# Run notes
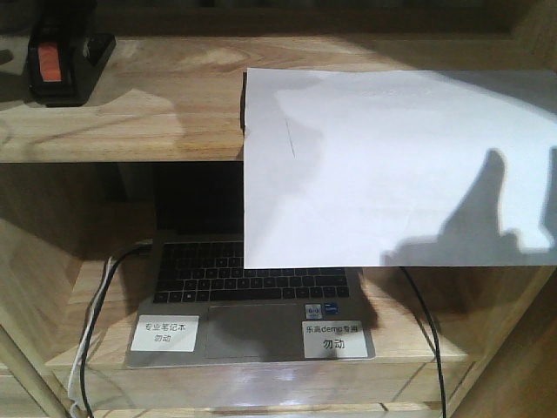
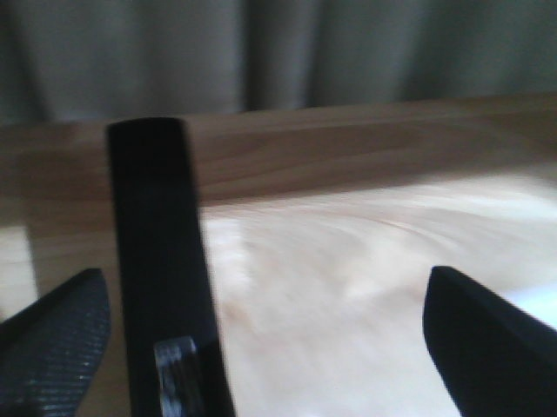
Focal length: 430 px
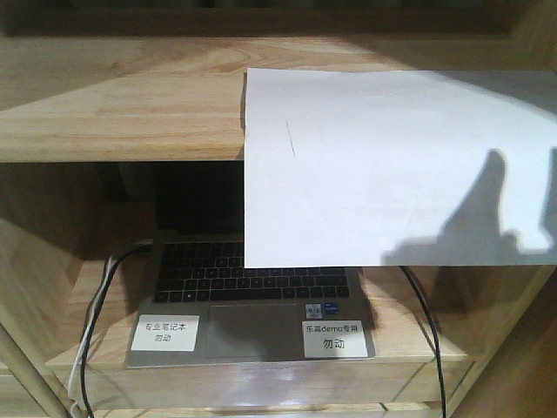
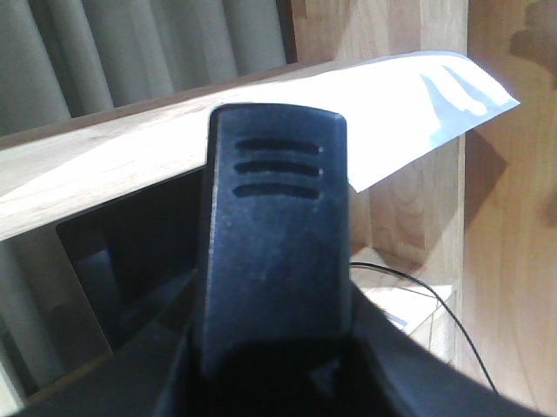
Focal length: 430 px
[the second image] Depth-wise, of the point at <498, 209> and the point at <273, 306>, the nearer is the point at <273, 306>.
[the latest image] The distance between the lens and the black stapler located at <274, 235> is 0.082m.
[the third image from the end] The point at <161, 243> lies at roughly 0.173m from the camera.
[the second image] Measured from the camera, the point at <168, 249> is 0.173m away.
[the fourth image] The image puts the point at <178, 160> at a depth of 0.327m.
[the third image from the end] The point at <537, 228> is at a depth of 0.276m.
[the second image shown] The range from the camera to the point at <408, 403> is 0.201m.
